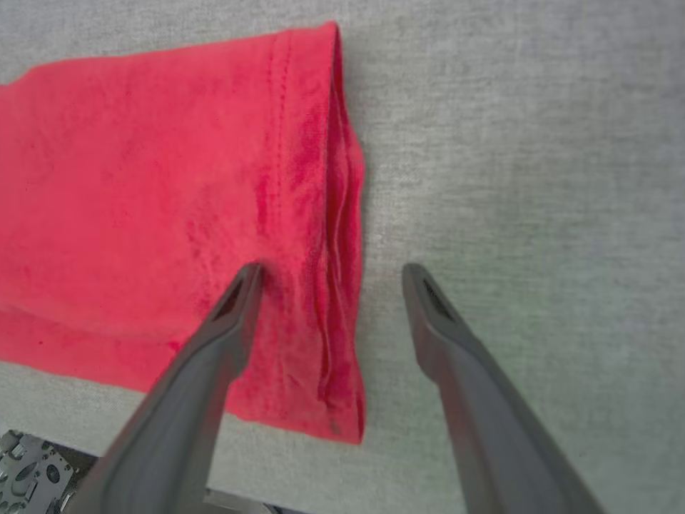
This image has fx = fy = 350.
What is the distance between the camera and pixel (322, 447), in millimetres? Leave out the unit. 129
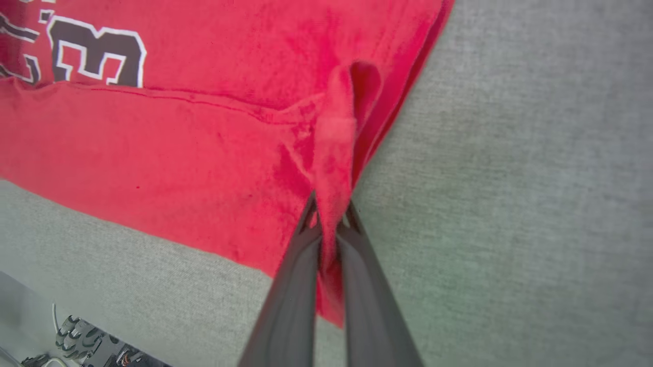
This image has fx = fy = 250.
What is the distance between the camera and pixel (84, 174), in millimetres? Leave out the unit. 141
